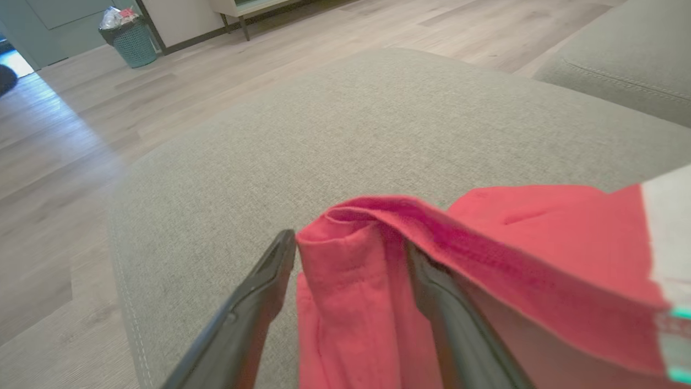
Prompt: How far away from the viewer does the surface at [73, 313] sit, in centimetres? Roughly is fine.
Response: 59 centimetres.

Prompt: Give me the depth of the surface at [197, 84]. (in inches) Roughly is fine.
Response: 57 inches.

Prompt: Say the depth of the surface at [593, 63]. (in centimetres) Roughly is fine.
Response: 40 centimetres.

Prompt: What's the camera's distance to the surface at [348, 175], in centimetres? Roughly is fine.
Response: 23 centimetres.

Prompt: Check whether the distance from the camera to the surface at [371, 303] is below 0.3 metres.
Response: Yes.

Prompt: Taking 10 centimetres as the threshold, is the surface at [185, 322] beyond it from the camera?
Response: Yes.

